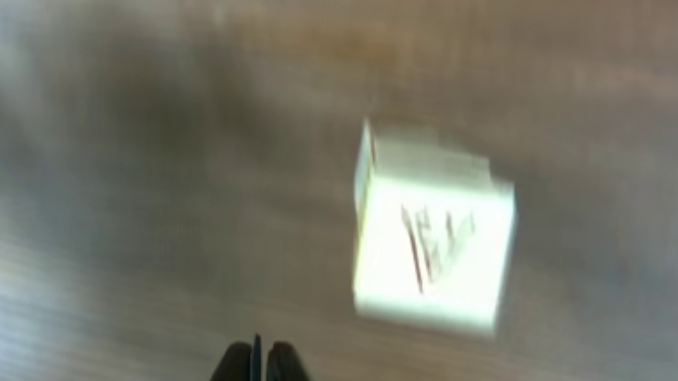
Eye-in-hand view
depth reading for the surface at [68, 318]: 29 cm
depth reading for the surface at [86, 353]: 30 cm
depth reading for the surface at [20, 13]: 26 cm
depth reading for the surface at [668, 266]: 28 cm
